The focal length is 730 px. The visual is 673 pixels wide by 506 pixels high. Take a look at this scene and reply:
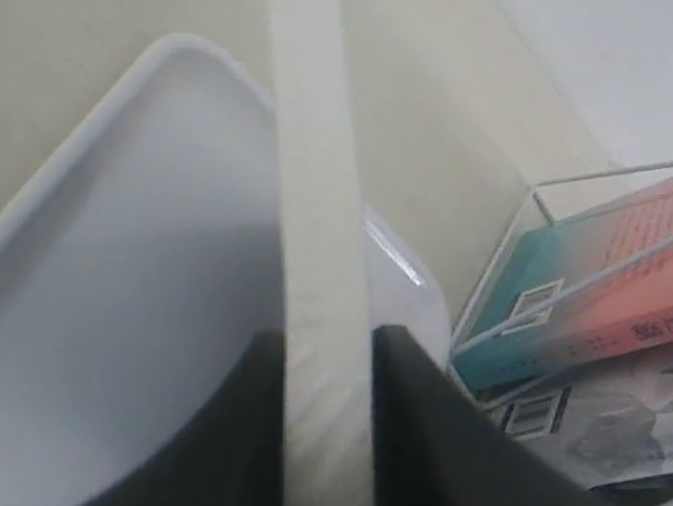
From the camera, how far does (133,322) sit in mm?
246

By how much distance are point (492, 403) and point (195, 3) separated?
0.24 meters

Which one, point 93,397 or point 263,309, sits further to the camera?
point 263,309

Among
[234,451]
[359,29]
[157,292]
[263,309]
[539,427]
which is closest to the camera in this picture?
[234,451]

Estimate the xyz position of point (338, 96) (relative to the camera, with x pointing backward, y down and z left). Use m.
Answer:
(-0.105, -0.023, 0.000)

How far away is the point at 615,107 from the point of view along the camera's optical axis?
606mm

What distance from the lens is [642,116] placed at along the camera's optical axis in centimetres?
60.4

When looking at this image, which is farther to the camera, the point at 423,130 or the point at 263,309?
the point at 423,130

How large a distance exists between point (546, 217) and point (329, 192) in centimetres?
43.7

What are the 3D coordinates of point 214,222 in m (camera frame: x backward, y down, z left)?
(-0.286, -0.012, 0.048)

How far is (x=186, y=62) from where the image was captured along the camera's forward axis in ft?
0.98

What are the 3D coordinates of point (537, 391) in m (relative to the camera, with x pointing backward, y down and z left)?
(-0.359, 0.066, -0.096)

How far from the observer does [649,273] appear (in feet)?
1.10

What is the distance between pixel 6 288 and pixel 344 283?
15.5 centimetres

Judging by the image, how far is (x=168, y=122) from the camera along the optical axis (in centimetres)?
28.5

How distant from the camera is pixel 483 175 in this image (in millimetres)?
467

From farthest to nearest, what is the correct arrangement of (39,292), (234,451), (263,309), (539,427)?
1. (539,427)
2. (263,309)
3. (39,292)
4. (234,451)

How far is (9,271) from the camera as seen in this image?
221mm

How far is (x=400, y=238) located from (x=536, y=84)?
0.890ft

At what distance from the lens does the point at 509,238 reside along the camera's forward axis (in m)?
0.47

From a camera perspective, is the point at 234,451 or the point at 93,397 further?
the point at 93,397

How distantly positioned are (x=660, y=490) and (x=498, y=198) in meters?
0.19

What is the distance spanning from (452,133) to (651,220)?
127mm
